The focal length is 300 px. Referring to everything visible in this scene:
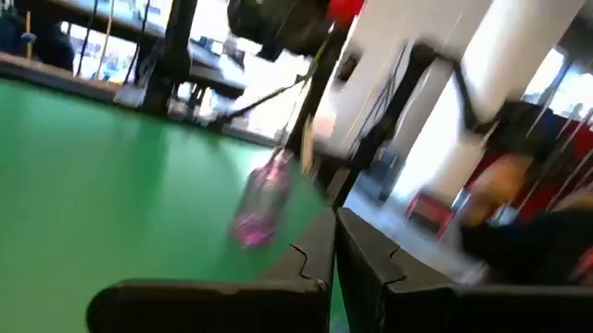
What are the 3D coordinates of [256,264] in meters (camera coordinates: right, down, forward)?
(-0.054, 0.119, 0.378)

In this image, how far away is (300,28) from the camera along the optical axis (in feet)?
1.210

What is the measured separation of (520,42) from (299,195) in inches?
123.03

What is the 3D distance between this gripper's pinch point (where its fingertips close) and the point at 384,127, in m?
0.807

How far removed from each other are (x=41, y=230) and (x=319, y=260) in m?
0.359

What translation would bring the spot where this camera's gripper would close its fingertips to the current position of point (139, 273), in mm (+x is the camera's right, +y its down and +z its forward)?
(-172, 86, 193)

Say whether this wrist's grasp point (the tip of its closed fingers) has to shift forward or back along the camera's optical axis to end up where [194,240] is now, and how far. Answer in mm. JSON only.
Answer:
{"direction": "forward", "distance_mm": 262}

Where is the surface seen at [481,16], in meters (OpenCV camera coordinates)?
(1.654, -1.396, 2.693)

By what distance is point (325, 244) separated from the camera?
0.075 m

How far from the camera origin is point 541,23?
2615 mm

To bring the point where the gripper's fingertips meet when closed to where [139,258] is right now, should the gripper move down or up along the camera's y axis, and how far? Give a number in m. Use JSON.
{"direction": "down", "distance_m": 0.076}

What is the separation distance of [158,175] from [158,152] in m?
0.080

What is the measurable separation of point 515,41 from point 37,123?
341.6cm

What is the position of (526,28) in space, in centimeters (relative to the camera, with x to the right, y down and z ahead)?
(202.4, -126.1, 263.8)

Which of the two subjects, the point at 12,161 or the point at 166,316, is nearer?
the point at 166,316

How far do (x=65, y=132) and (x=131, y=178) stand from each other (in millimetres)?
149

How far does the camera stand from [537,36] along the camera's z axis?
264.5 centimetres

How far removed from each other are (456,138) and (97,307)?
142.61 inches

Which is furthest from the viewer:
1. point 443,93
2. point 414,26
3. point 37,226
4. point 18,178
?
point 443,93

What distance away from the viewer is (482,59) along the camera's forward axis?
2.767 m

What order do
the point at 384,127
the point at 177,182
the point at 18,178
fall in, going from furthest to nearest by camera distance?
1. the point at 384,127
2. the point at 177,182
3. the point at 18,178

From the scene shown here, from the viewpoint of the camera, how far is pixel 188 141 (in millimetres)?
607

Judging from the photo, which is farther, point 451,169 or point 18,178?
point 451,169

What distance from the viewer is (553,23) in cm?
260.6

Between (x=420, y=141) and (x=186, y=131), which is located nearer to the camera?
(x=186, y=131)

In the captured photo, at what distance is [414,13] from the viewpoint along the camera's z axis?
9.030ft

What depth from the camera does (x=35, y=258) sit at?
0.275 m
